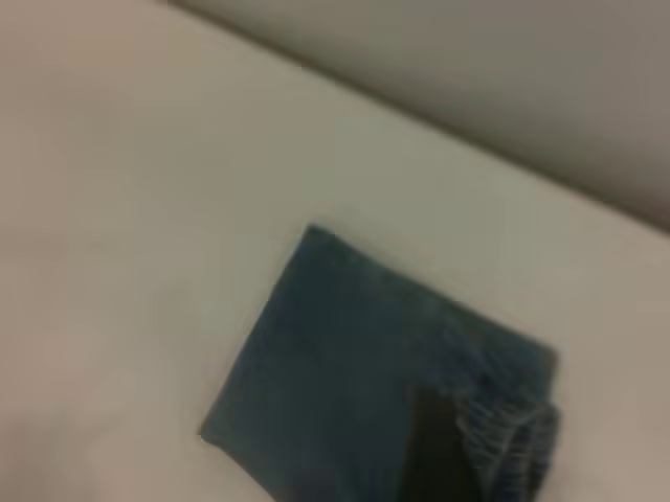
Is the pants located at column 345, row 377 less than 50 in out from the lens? Yes.
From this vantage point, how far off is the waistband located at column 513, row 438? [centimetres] Roughly 50.3 cm.
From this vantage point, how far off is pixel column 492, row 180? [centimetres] Roughly 58.6 cm.
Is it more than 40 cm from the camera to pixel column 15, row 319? Yes.
